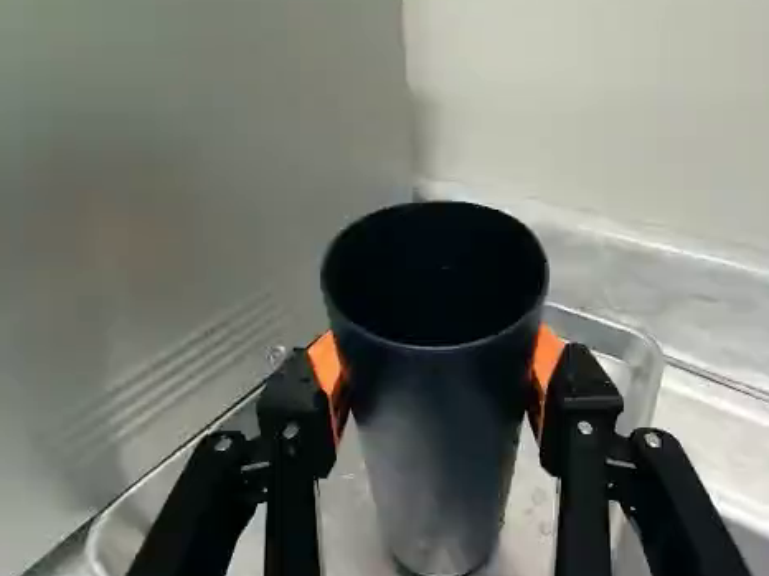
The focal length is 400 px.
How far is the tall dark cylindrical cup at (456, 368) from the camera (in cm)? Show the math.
Physical span ≈ 15.3 cm
Edges: (416, 204), (498, 536)
Span in the image = √((498 − 416)² + (536 − 204)²) = 342 px
Distance from the camera = focal length × physical span / span in the image = 400 × 15.3 / 342 = 17.9 cm
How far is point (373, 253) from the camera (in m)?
0.15
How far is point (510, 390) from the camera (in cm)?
12.0
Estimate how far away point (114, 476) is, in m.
0.21
